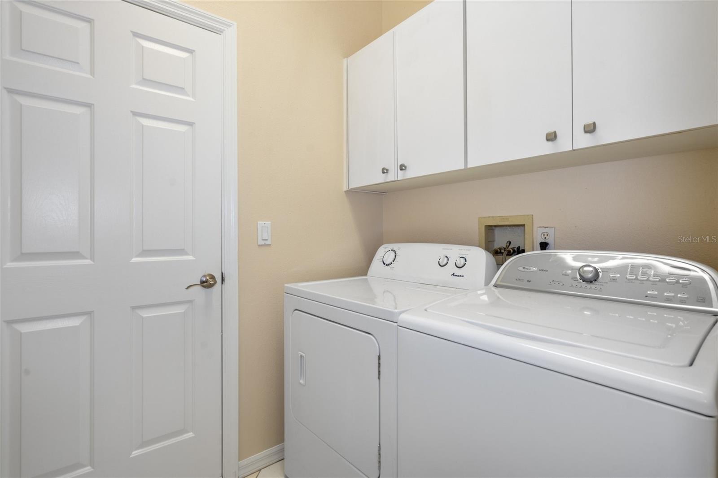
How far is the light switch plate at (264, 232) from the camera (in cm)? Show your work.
Opposite edges: (264, 221), (264, 245)
Physical size ≈ 12.1 cm
Size in pixels = 245 - 221 = 24 px
Focal length ≈ 340 px
Distance from the camera = focal length · physical size / size in pixels = 340 · 12.1 / 24 = 171.4 cm
